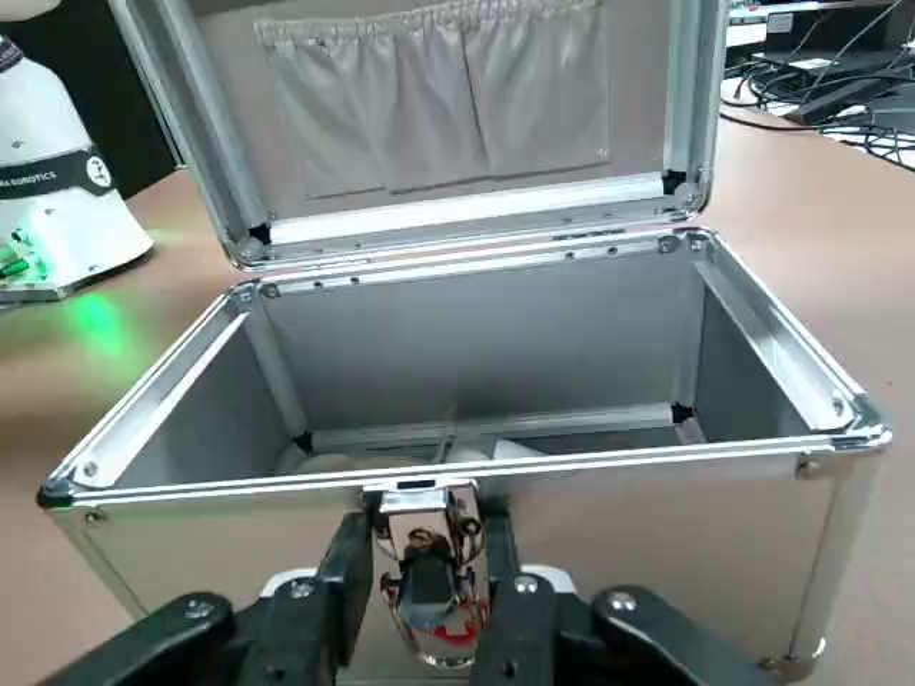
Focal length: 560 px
Euclidean distance, fingertips → the latch near x=429, y=580? -> 1.3 cm
